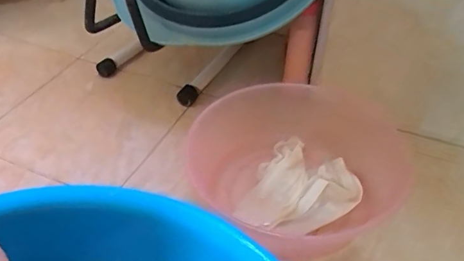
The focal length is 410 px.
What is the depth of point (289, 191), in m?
0.581
